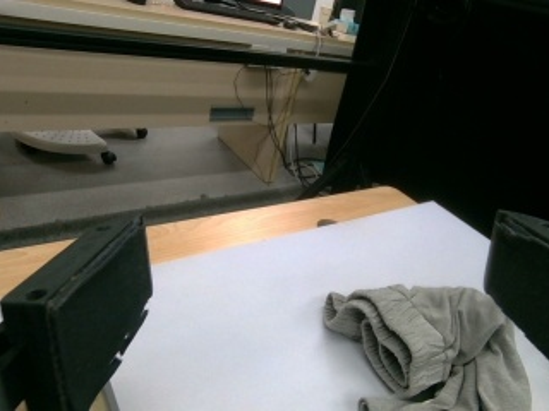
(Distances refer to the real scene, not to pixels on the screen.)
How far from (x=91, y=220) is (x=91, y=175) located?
1.127 feet

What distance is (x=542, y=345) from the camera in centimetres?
7.6

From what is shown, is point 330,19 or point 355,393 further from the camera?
point 330,19

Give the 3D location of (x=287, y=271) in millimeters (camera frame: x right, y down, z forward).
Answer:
(17, 84, 473)

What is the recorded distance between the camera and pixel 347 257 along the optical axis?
0.525m

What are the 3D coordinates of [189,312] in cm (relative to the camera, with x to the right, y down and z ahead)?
(-8.8, 11.2, 38.8)

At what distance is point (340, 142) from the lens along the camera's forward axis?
5.421ft

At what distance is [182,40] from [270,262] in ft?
3.742

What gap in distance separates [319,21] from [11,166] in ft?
5.436

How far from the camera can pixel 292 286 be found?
451 mm

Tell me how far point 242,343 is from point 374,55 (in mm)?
1374

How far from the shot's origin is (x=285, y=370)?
35.3cm

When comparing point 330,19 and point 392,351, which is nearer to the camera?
point 392,351

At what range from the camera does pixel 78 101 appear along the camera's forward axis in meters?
1.282

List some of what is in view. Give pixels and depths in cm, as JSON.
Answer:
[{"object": "ribbed elastic waistband", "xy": [381, 334], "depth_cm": 35.1}]

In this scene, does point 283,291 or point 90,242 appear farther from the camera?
point 283,291

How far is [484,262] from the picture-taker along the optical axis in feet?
1.922

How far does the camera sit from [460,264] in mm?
567
